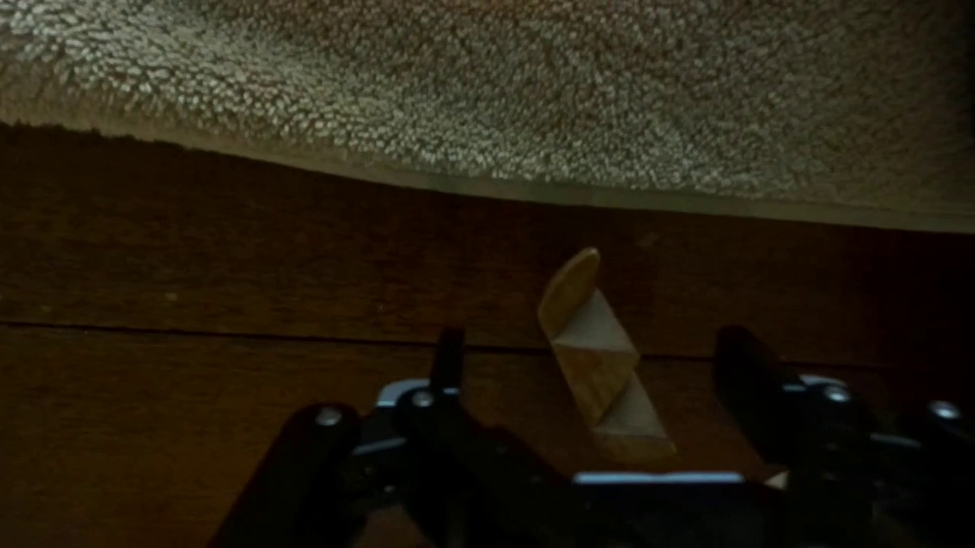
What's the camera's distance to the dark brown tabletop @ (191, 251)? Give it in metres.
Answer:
0.165 m
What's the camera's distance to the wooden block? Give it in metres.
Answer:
0.182 m
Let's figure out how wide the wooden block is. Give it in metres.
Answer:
0.025 m
